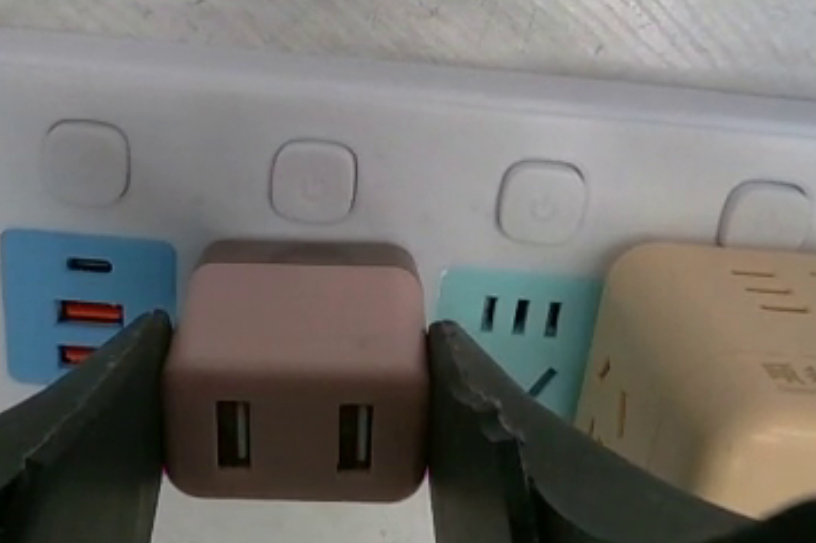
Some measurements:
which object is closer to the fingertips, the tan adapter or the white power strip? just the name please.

The white power strip

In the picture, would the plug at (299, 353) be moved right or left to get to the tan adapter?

Right

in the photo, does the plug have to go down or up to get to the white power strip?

Up

